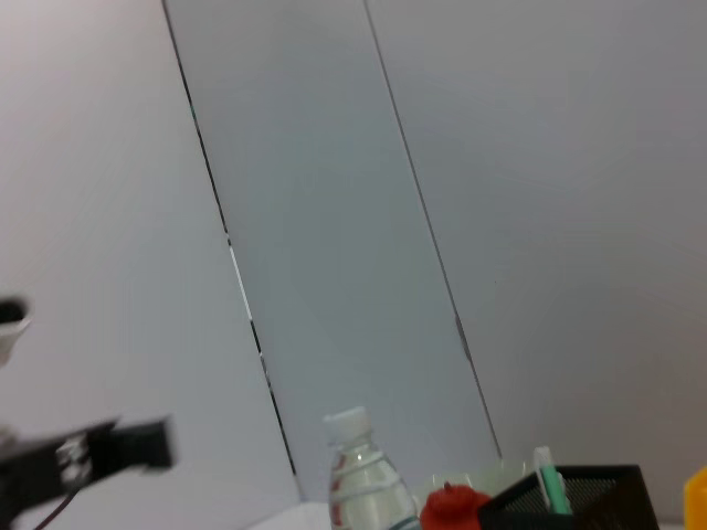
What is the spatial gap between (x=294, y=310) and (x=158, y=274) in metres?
0.20

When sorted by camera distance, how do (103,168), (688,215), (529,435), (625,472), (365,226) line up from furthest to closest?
(103,168)
(365,226)
(529,435)
(688,215)
(625,472)

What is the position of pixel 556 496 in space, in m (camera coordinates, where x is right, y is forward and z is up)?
(0.123, 0.425, -0.145)

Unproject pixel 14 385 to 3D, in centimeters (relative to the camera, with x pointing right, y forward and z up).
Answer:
(-42.8, 83.7, -14.8)

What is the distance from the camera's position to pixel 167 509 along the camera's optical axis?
2.972 feet

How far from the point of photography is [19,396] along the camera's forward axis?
837mm

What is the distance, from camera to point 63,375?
0.87 m

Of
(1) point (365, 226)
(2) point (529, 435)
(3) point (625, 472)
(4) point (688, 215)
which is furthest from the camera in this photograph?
(1) point (365, 226)

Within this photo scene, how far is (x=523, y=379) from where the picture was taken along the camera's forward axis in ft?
2.18

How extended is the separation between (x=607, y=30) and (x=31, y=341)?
748 millimetres

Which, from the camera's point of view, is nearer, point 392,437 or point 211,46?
point 392,437

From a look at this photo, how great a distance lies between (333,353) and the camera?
2.920 ft

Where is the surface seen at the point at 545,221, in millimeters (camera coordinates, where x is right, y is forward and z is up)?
(169, 615, 41)

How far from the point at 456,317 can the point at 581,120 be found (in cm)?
24.3

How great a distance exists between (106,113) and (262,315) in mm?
368

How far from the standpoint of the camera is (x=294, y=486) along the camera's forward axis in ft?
3.32

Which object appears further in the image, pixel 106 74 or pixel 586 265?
pixel 106 74

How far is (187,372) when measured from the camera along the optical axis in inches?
37.73

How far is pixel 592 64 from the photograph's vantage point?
22.03 inches

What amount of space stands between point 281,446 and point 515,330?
0.49 m

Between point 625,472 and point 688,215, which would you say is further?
point 688,215

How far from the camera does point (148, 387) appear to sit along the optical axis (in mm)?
925

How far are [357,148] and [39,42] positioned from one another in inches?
19.68
